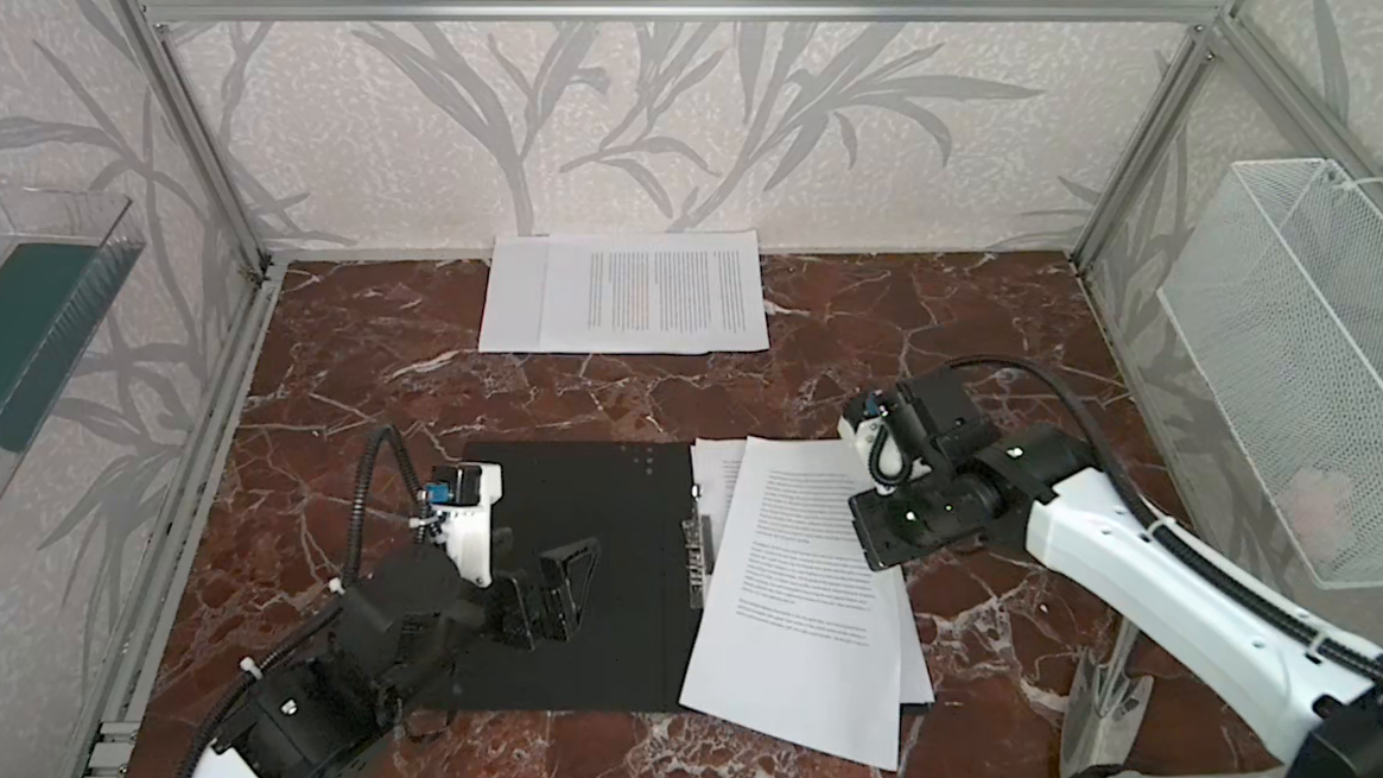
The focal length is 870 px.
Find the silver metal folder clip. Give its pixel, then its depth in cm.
(695, 530), 96.0 cm
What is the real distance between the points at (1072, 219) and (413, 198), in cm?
92.6
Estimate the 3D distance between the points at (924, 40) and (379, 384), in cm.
78.5
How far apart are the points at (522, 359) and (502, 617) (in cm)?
50.1
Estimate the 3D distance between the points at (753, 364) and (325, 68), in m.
0.637
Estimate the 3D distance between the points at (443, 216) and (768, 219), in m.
0.460
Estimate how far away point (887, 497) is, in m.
0.753
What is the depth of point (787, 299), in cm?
119.4
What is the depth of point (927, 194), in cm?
121.3
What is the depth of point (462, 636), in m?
0.653
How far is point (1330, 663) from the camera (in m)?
0.440
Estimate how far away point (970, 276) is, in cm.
122.6
